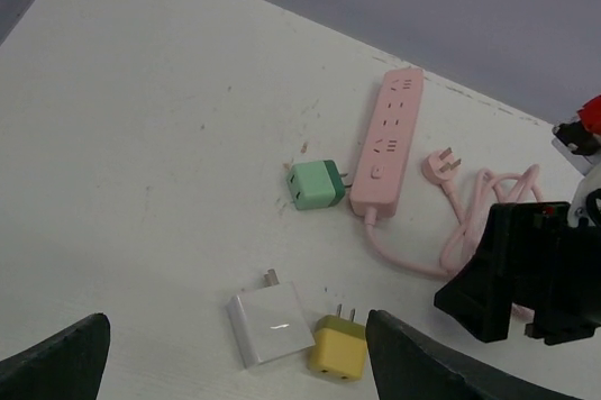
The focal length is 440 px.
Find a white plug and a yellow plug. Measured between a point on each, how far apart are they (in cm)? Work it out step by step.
White plug: pixel (270, 326), depth ≈ 34.0 cm
Yellow plug: pixel (339, 352), depth ≈ 34.9 cm
Difference in the image plane ≈ 6.0 cm
Depth difference = 34.9 - 34.0 = 0.9 cm
Distance = √(difference in the image plane² + depth difference²) = √(6.0² + 0.9²) = 6.1 cm
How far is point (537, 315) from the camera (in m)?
0.294
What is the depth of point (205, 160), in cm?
41.8
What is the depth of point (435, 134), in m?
0.523
